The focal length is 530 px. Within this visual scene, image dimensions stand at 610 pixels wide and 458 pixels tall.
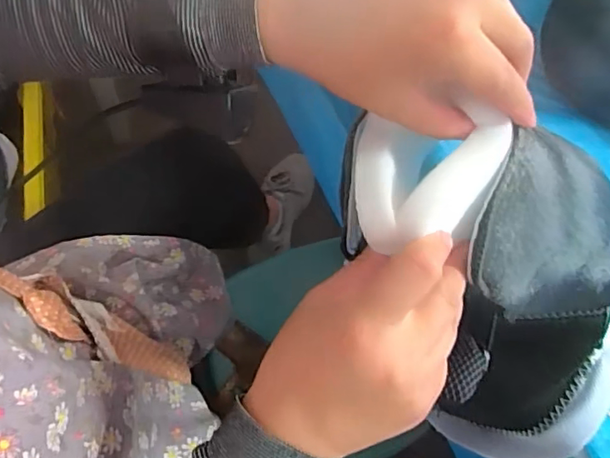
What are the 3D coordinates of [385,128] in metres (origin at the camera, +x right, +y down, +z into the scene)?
(0.047, -0.060, 0.318)

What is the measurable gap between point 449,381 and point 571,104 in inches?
11.05

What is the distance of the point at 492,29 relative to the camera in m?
0.25

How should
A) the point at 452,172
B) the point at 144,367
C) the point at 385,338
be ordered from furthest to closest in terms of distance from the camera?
the point at 144,367 > the point at 452,172 > the point at 385,338

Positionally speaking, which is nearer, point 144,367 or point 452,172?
point 452,172

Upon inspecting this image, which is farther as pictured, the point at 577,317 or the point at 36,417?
the point at 577,317

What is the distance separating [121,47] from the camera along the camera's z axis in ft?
0.94

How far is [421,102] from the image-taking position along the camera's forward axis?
27.1 centimetres

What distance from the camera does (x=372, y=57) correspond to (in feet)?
0.81

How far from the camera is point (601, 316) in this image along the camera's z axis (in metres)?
0.36

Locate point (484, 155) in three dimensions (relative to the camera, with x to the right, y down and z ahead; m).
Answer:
(0.091, -0.038, 0.279)

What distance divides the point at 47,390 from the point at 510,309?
26.7cm

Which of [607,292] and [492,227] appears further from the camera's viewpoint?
[607,292]

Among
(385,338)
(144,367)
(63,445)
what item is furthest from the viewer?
(144,367)

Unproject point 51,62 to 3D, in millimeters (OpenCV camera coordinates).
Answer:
(-151, -100, 302)

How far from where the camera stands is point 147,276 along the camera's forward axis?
1.898 ft

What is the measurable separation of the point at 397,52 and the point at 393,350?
0.13m

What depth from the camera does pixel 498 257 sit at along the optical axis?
28.6 cm

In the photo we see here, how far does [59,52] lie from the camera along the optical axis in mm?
294

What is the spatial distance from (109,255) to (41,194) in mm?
143

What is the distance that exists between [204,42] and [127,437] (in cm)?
31.4

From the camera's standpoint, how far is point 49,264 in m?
0.53

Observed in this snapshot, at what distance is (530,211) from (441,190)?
53mm
